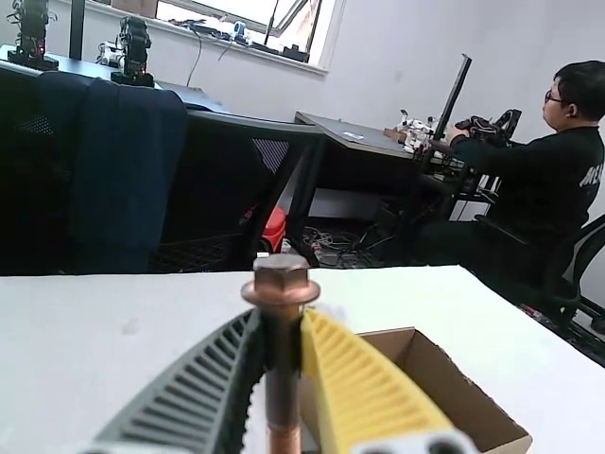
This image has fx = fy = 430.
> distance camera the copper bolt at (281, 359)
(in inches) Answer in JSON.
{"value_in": 4.7}
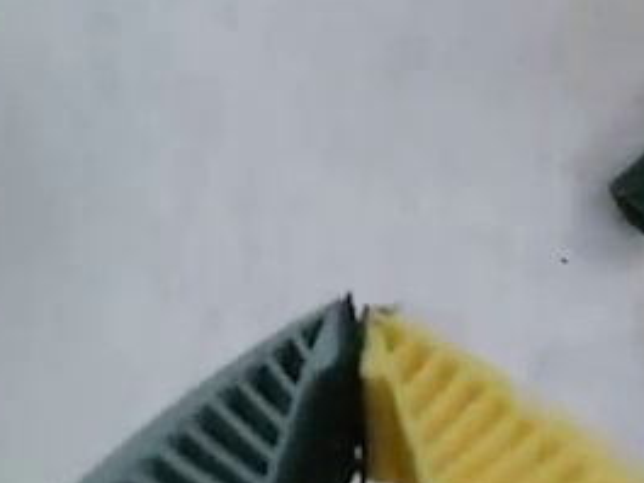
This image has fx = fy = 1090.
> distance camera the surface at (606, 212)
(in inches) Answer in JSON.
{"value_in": 8.9}
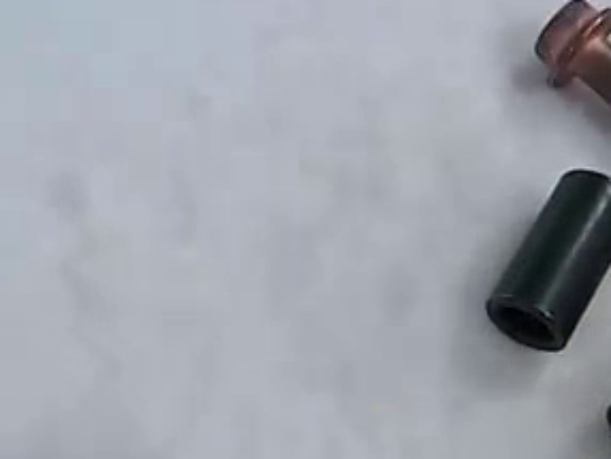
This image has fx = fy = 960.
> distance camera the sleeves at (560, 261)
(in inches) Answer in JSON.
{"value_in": 7.1}
